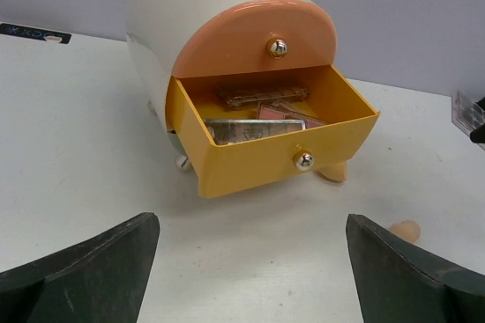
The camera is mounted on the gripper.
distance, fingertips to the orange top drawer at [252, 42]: 26.5 centimetres
